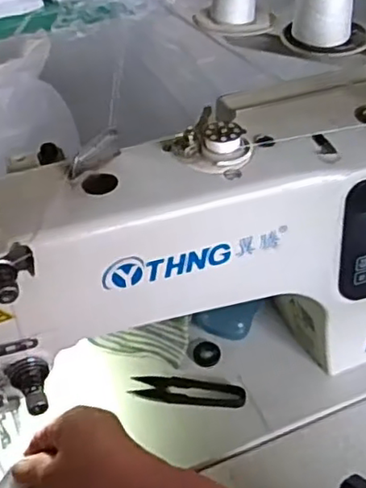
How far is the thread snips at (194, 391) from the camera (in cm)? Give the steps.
Opposite edges: (129, 390), (246, 400)
Real size: about 10.0 cm
Size in the image = sqrt((246 - 129)^2 + (400 - 390)^2) = 117 px
Focal length: about 620 px
Distance = focal length * real size / size in the image = 620 * 10.0 / 117 = 53.0 cm
